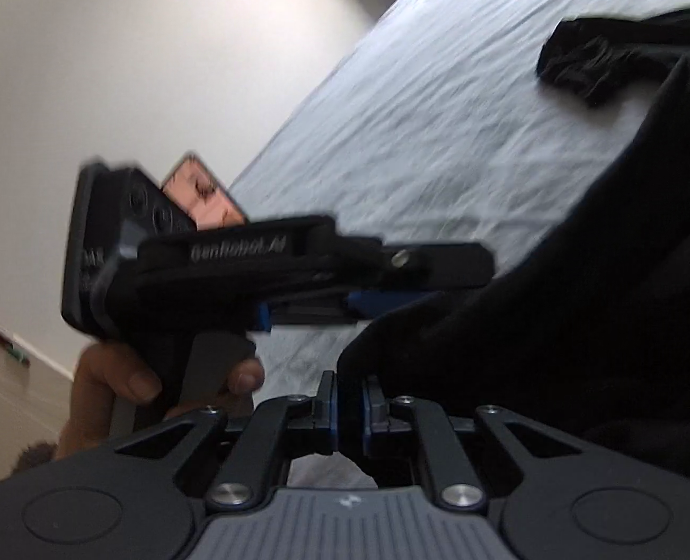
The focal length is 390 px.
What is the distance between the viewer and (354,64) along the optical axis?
0.995m

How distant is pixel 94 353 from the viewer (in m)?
0.165

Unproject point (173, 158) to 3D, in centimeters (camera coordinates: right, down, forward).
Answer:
(-74.6, -53.1, 154.9)

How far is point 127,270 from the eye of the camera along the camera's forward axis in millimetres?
156

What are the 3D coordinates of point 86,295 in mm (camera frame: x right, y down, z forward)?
(-119, 7, 154)

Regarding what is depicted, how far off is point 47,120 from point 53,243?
0.530m

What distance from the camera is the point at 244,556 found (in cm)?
4.2

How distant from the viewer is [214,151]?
1663 millimetres

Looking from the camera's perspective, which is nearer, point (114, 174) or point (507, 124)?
point (114, 174)

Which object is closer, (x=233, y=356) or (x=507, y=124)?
(x=233, y=356)

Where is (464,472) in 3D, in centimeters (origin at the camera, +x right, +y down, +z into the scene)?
(2.1, 3.4, 6.2)

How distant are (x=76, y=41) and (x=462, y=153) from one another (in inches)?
72.53

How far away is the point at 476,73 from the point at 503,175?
22.4 centimetres

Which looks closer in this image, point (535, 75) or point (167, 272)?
point (167, 272)

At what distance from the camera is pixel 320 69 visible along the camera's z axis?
1901mm

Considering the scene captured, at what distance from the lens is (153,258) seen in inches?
5.48

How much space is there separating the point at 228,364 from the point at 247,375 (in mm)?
12

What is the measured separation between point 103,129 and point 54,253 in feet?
1.825

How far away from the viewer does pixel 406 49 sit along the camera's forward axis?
70.8 centimetres

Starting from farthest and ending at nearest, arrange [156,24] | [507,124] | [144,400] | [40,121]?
[156,24] > [40,121] > [507,124] > [144,400]

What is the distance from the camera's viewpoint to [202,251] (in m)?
0.136

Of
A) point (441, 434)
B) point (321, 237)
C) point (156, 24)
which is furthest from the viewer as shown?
point (156, 24)

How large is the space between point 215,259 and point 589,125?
0.266 metres
